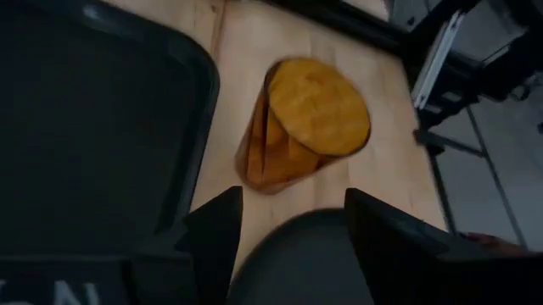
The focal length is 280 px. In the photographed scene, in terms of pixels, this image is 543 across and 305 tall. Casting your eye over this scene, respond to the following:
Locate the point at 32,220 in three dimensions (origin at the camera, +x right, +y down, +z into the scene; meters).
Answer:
(-0.166, 0.045, 0.187)

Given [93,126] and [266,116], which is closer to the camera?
[266,116]

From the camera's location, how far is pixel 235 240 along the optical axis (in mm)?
94

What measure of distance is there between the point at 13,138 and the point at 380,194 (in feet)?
1.171

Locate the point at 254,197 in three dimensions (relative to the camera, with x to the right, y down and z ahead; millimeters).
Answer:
(-19, 41, 267)

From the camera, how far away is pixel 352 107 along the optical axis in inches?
8.07

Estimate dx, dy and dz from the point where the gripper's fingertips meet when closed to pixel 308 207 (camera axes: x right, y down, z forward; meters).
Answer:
(0.026, 0.036, 0.177)

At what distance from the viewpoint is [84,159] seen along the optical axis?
0.712 feet

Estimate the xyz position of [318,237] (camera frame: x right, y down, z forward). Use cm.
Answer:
(4.2, 7.7, 25.7)

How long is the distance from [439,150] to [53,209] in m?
0.497

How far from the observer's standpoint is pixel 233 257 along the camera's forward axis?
0.093 meters

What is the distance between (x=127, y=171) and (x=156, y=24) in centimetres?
16.1

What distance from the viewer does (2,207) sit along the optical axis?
184 millimetres

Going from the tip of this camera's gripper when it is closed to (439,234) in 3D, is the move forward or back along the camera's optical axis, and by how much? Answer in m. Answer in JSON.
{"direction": "back", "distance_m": 0.041}

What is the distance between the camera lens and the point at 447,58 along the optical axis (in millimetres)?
538

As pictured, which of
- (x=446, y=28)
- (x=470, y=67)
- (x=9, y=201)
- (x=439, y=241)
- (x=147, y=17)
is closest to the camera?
(x=439, y=241)

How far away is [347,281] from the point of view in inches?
10.22

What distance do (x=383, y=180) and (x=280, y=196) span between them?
151 mm

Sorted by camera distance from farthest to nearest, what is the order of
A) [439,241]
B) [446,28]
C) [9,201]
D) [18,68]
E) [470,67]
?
[470,67], [446,28], [18,68], [9,201], [439,241]

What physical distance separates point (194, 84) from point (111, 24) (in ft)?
0.327

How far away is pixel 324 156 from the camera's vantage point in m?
0.182

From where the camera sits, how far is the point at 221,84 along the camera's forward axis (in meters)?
0.313

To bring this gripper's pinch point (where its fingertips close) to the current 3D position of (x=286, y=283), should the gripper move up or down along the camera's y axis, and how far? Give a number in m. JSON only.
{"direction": "down", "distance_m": 0.090}

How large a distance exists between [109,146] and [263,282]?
170 mm

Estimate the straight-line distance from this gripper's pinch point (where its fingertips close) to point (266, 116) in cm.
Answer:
9.3

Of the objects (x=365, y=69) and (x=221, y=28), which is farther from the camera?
(x=365, y=69)
